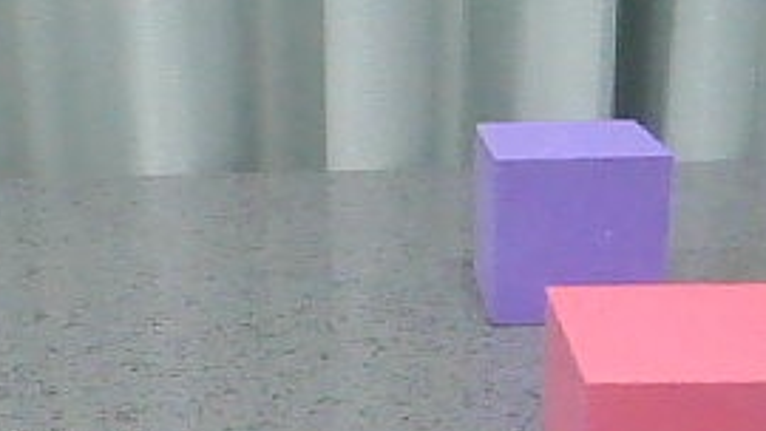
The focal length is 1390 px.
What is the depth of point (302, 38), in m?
0.69
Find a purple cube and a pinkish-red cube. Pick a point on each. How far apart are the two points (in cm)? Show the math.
Purple cube: pixel (574, 197), depth ≈ 46.8 cm
Pinkish-red cube: pixel (713, 409), depth ≈ 27.9 cm
Gap across the image ≈ 5.9 cm
Depth gap = 46.8 - 27.9 = 18.9 cm
Straight-line distance = √(gap across the image² + depth gap²) = √(5.9² + 18.9²) = 19.8 cm
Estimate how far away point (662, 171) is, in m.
0.47
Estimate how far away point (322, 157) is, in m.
0.71
